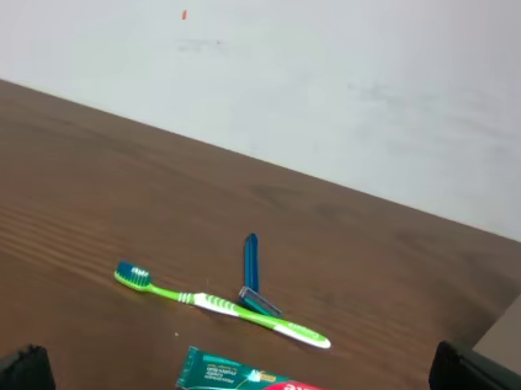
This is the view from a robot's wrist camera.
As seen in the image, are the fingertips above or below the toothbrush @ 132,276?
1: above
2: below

2

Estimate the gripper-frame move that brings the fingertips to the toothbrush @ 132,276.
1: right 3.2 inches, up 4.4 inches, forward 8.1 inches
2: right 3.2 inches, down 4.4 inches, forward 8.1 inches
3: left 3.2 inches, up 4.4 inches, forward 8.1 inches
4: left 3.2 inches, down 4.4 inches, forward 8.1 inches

4

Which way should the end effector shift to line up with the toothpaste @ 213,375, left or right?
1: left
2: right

1

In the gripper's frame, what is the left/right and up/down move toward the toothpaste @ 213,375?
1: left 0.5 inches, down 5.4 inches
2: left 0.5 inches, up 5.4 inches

1

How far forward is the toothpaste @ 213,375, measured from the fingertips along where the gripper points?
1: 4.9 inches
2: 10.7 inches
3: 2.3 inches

1

